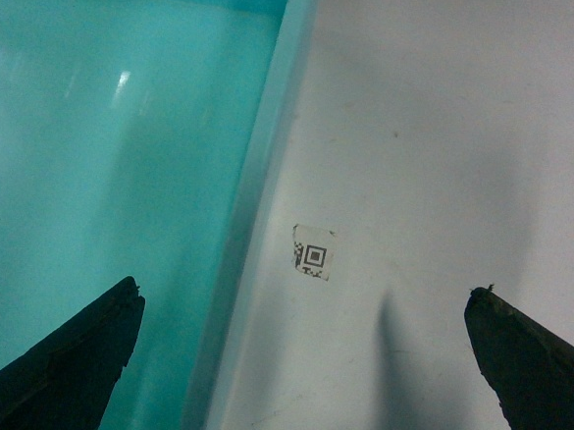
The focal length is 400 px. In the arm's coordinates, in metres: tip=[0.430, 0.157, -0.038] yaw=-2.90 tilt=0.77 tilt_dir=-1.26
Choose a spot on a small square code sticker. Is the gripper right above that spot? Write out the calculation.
Small square code sticker: at (314, 251)
Going straight down, the gripper lands at: (302, 297)
Offset right in the picture ≈ 0.005 m
Offset up in the picture ≈ 0.018 m
Picture right, in the arm's axes = (cos(yaw), sin(yaw)) = (cos(-2.90), sin(-2.90)) = (-0.971, -0.239)
Picture up, in the arm's axes = (-sin(yaw), cos(yaw)) = (0.239, -0.971)
Move = offset right × picture right + offset up × picture up = 0.005 × (-0.971, -0.239) + 0.018 × (0.239, -0.971) = (-0.001, -0.019) m
New position = tip + move = (0.430, 0.157) + (-0.001, -0.019) = (0.429, 0.138) m
Distance to move = √((-0.001)² + (-0.019)²) = 0.019 m
Lined up (within 0.02 m)? 0.019 < 0.02, so yes
